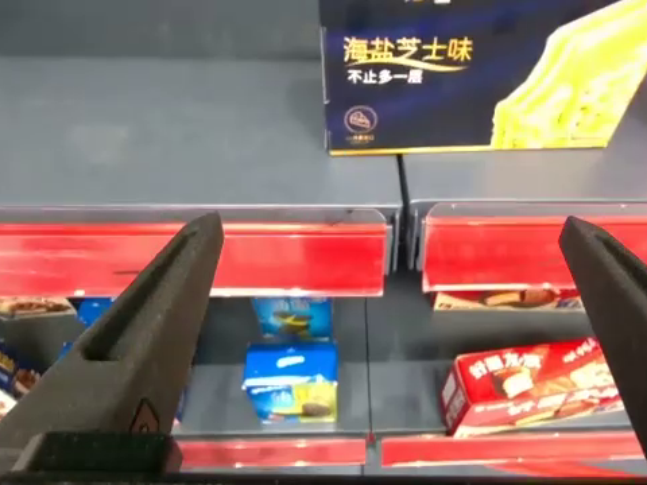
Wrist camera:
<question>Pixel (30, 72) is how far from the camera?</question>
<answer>Roughly 30.6cm.</answer>
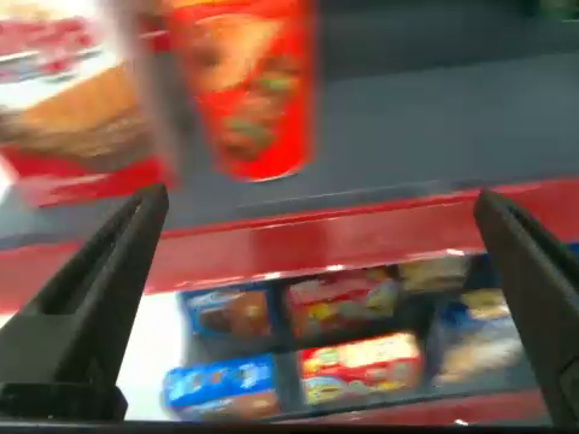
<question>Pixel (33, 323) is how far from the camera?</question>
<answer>Roughly 7.5cm.</answer>
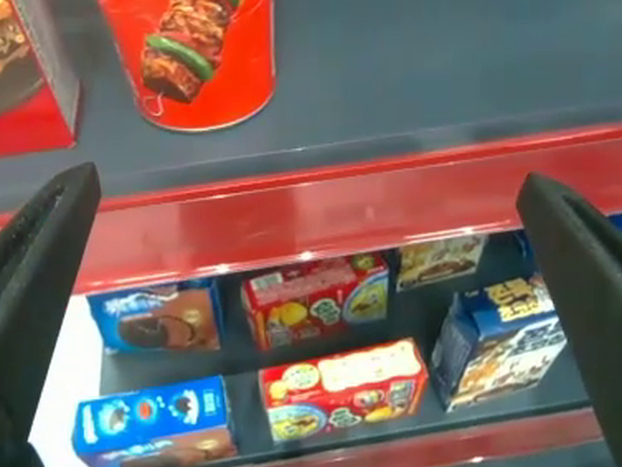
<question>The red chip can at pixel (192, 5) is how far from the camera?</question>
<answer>Roughly 18.8cm.</answer>
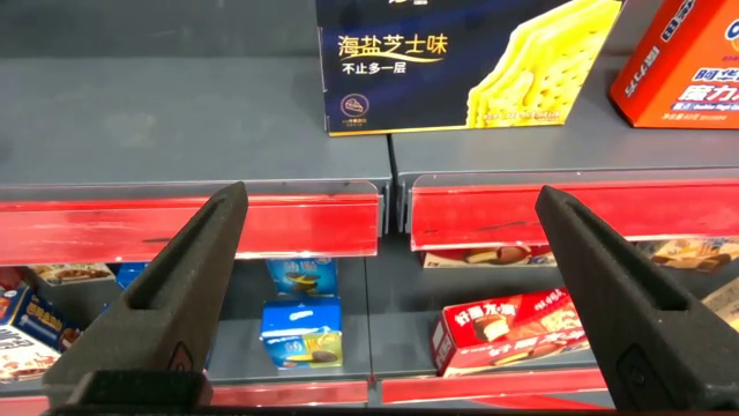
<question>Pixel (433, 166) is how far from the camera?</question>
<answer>Roughly 22.3cm.</answer>
